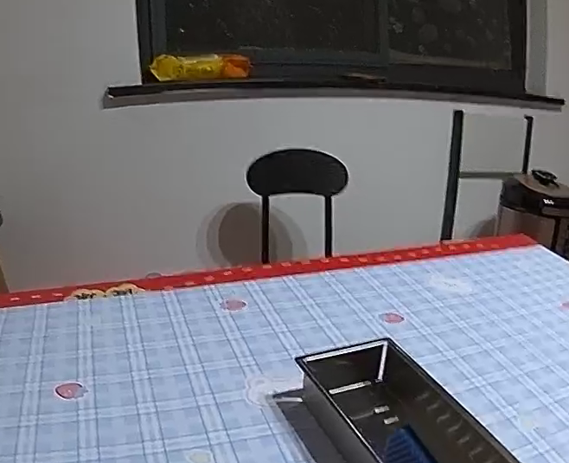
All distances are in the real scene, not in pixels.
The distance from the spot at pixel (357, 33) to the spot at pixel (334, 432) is 1.4m.
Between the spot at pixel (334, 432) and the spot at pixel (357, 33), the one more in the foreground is the spot at pixel (334, 432).
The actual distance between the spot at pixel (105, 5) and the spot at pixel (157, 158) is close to 0.4m.
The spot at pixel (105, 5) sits 1.2m from the camera.
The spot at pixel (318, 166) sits 1.3m from the camera.
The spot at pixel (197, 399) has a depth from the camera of 0.4m.
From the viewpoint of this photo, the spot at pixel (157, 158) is 1.3m away.
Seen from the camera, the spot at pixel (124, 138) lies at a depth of 1.3m.
